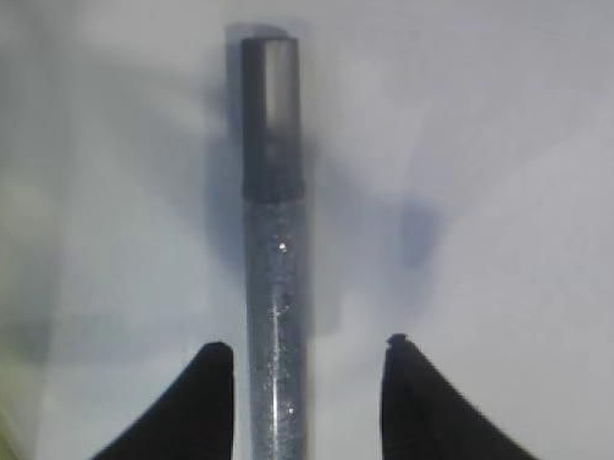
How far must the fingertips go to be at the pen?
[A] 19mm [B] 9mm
A
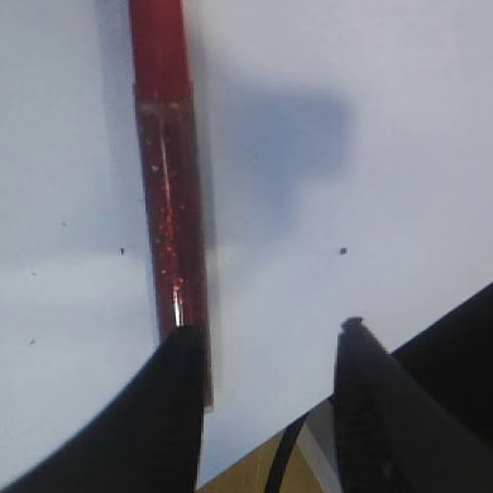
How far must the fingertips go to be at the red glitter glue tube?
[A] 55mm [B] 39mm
A
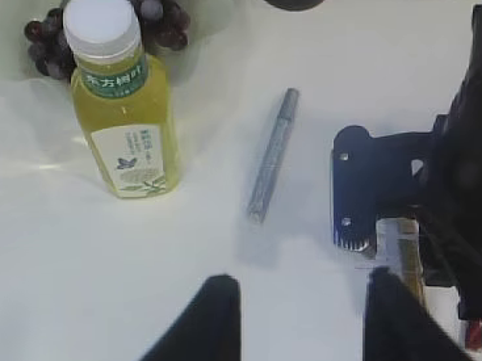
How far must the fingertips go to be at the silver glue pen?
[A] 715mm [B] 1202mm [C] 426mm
C
